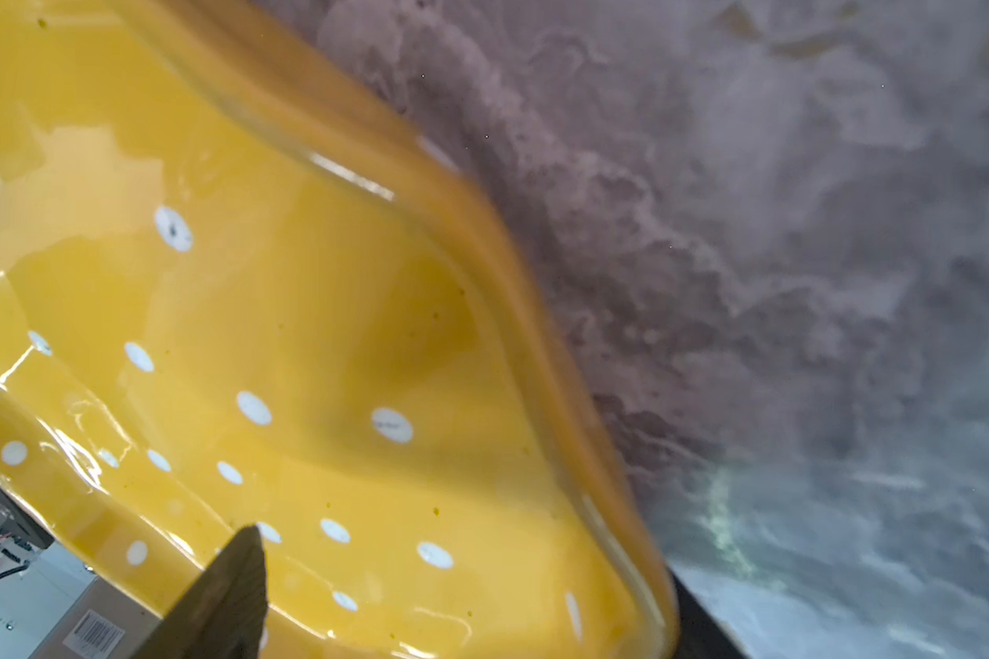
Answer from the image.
[request] What's the forward offset of the plate at (162, 284) from the fingertips along the tool axis? Answer in a sentence.
[reply] The approach-axis offset between the TCP and the plate at (162, 284) is 1.2 in.
[request] Where does the plate at (162, 284) lie vertically with respect to the gripper's line of approach, according to the wrist camera? Answer in a sentence.
[reply] In tool coordinates, the vertical delta from the gripper's pointing axis to the plate at (162, 284) is 1.4 in up.
